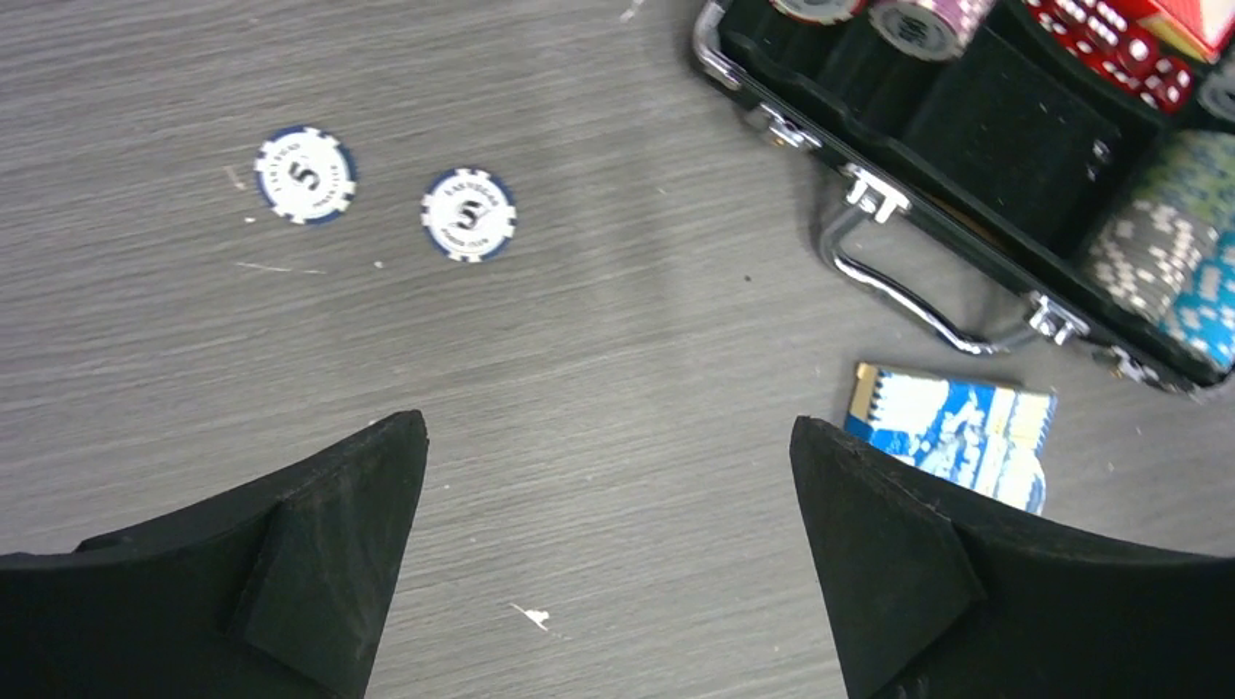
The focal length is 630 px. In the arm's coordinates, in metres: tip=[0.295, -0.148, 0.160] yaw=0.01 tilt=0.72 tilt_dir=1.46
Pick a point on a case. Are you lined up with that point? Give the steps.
Case: at (1009, 181)
Spot straight below the gripper: (576, 342)
Error right in the image: about 0.200 m
Error up in the image: about 0.073 m
Image right, in the arm's axes = (cos(yaw), sin(yaw)) = (cos(0.01), sin(0.01)) = (1.000, 0.010)
Image up, in the arm's axes = (-sin(yaw), cos(yaw)) = (-0.010, 1.000)
Move = error right * image right + error up * image up = 0.200 * (1.000, 0.010) + 0.073 * (-0.010, 1.000) = (0.199, 0.075) m
Target = tip + move = (0.295, -0.148) + (0.199, 0.075) = (0.494, -0.073) m
Distance to move = sqrt(0.199^2 + 0.075^2) = 0.213 m
Lined up (within 0.02 m)? 0.213 >= 0.02, so no
